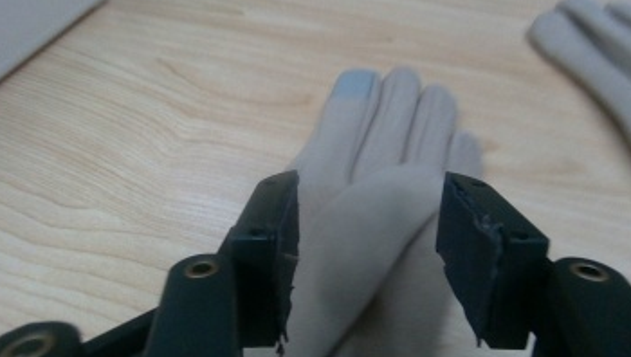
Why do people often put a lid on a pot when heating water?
A lid keeps the heat in, so the water boils faster.
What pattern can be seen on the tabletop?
Light wood grain
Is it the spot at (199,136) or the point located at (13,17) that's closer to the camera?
spot at (199,136)
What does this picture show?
Two black gripper jaws are over a grey glove with one blue fingertip, lying on a light wooden surface, with more grey fabric at the right edge.
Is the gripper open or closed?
The gripper is open.
